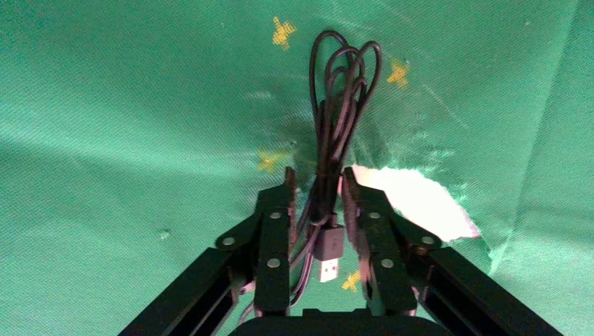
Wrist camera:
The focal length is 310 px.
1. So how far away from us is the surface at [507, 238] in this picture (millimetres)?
Looking through the camera, the surface at [507, 238] is about 184 millimetres away.
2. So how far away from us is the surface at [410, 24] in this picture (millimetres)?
Looking through the camera, the surface at [410, 24] is about 158 millimetres away.
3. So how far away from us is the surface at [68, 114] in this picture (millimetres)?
Looking through the camera, the surface at [68, 114] is about 151 millimetres away.
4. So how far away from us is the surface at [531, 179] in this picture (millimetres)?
Looking through the camera, the surface at [531, 179] is about 179 millimetres away.
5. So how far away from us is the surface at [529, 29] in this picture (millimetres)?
Looking through the camera, the surface at [529, 29] is about 163 millimetres away.
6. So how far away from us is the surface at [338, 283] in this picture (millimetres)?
Looking through the camera, the surface at [338, 283] is about 179 millimetres away.
